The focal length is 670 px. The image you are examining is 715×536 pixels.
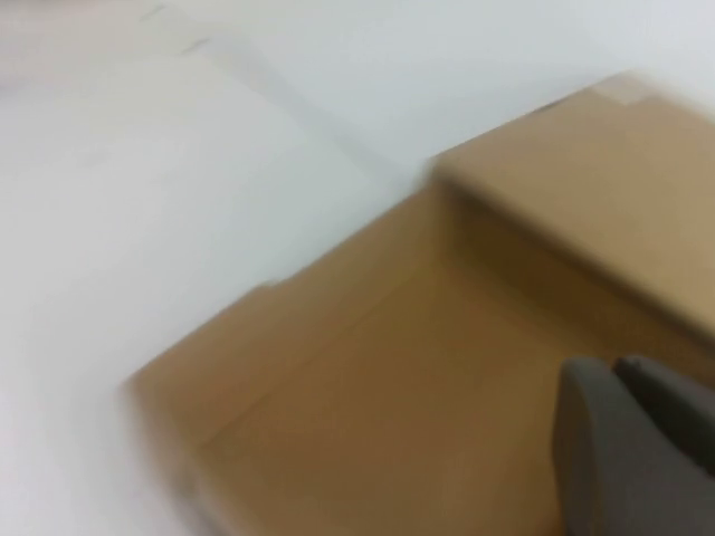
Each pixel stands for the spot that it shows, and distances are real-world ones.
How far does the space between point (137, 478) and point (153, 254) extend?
25.3 cm

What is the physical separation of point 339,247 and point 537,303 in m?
0.201

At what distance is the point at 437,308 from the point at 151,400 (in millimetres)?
266

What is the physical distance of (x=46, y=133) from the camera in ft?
2.791

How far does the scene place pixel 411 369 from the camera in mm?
539

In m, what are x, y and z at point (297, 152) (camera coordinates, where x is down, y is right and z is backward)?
(-0.148, -0.061, -0.809)

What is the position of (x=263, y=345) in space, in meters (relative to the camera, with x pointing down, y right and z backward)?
(0.049, -0.059, -0.468)

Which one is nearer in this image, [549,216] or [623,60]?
[549,216]

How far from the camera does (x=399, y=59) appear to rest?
859 millimetres

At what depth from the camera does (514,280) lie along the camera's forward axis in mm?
583

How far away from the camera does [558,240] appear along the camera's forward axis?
0.485 metres

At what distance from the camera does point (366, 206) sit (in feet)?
2.425

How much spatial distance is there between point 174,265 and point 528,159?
14.87 inches

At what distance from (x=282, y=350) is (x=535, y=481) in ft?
0.668

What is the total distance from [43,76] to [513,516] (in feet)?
2.740

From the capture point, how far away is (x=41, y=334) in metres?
0.641

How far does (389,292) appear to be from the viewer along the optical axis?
1.880 feet

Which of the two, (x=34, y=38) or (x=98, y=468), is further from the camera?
(x=34, y=38)

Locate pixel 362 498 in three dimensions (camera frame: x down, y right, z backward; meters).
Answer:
(0.155, 0.010, -0.470)

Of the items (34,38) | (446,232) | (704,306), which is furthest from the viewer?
(34,38)

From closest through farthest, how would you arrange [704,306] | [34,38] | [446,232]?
[704,306], [446,232], [34,38]

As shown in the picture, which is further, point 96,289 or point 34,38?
point 34,38

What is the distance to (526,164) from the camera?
20.62 inches
